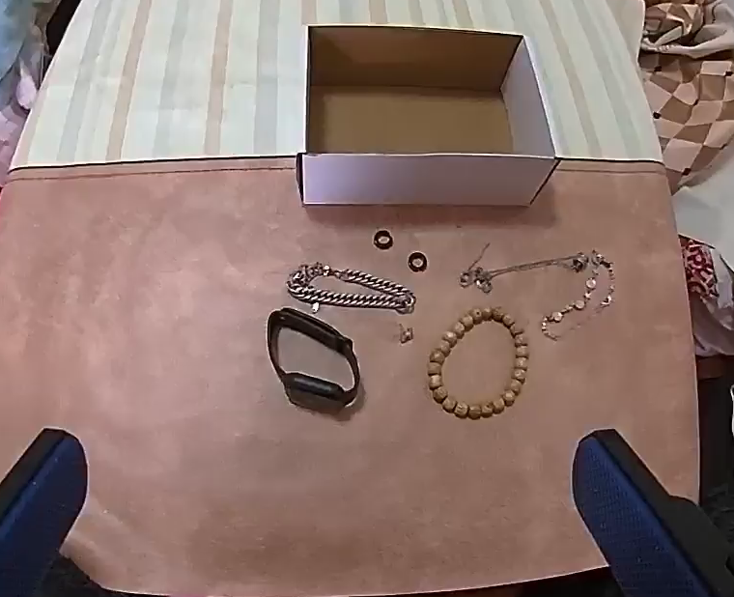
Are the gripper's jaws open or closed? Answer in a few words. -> wide open
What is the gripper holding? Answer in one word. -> nothing
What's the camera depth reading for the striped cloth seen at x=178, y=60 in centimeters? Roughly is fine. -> 48 cm.
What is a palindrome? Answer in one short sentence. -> A palindrome is a word or phrase that reads the same forwards and backwards.
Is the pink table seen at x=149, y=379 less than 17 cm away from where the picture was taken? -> No.
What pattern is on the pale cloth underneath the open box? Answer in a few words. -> coloured stripes
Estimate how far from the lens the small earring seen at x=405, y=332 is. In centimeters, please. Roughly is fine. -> 41 cm.
